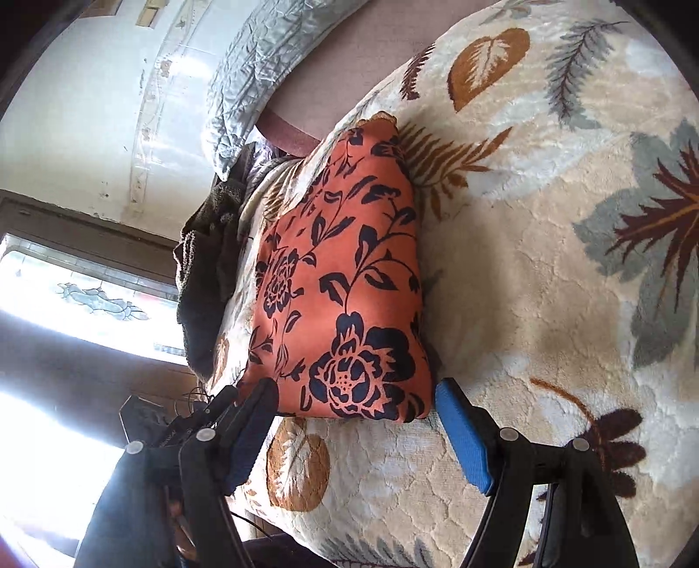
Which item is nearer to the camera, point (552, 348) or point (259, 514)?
point (552, 348)

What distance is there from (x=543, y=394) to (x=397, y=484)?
114 mm

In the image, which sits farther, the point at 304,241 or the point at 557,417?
the point at 304,241

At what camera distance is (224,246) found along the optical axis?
63.9 cm

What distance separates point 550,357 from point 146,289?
4.515ft

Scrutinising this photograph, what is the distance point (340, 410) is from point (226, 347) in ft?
1.605

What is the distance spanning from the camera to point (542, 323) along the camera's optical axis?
4.74 inches

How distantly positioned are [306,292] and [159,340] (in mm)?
1123

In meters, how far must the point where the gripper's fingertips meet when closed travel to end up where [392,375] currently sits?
0.020

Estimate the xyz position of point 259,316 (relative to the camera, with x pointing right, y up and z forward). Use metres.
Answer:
(-0.113, -0.009, 0.306)

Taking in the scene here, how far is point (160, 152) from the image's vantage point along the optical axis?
2.395 feet

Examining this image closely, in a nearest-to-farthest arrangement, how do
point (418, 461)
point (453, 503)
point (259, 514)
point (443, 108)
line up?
point (453, 503), point (418, 461), point (443, 108), point (259, 514)

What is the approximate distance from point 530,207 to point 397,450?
0.187m

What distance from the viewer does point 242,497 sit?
0.362 meters

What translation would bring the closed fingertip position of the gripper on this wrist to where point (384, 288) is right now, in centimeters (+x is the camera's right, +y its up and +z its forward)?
(1.6, 4.8, 2.3)

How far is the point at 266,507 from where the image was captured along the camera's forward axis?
0.290 metres

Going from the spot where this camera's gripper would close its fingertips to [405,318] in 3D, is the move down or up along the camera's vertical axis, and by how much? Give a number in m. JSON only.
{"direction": "up", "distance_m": 0.031}

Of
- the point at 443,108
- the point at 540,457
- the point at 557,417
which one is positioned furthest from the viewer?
the point at 443,108

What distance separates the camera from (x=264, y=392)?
0.340ft

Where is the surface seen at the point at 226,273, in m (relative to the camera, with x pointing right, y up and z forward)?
(-0.326, 0.091, 0.631)

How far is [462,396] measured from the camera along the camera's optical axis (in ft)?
0.321

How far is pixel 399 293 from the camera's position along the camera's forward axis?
152 millimetres

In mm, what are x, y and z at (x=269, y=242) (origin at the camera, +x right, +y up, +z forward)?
(-114, 89, 342)

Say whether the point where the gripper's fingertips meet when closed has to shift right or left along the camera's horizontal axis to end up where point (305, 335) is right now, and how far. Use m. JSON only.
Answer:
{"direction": "left", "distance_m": 0.040}

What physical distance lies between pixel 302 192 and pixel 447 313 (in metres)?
0.394

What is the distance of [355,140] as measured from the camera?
0.776 ft
